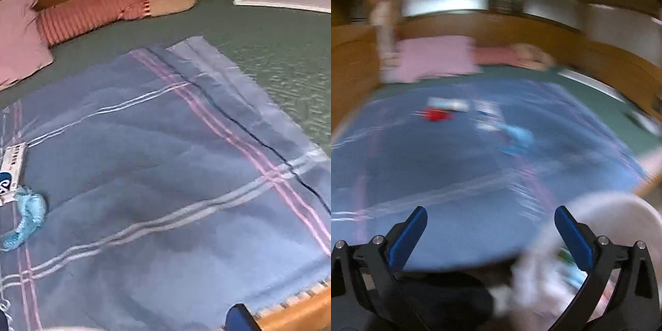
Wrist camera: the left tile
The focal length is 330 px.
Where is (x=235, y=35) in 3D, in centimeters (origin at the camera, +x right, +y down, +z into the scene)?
(18.7, -33.8, 78.3)

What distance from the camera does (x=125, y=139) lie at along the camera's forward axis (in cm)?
51.9

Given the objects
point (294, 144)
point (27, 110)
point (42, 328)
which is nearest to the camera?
point (42, 328)

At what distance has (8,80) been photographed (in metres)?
0.890

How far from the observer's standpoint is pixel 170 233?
36.3 cm

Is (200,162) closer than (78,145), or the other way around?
(200,162)

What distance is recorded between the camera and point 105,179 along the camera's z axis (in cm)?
45.7

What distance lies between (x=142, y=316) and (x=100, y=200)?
7.03 inches

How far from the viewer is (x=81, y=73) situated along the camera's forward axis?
0.787 m

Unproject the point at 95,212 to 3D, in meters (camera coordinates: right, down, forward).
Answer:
(-0.091, 0.060, 0.414)

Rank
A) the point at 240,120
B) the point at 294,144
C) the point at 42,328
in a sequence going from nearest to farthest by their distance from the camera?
the point at 42,328
the point at 294,144
the point at 240,120

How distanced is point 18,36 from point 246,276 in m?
1.026

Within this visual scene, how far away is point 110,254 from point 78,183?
5.77 inches

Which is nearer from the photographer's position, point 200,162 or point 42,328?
point 42,328

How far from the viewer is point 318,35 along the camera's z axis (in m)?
0.725

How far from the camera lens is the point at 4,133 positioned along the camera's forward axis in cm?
65.7

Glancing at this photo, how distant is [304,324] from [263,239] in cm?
11.1

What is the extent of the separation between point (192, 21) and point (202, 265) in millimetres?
819

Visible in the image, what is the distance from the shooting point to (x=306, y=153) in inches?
16.17

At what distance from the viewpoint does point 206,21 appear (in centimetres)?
90.7

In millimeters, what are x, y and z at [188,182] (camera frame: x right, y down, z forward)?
(30, 22, 416)

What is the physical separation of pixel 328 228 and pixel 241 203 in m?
0.107

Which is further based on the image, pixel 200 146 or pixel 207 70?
pixel 207 70
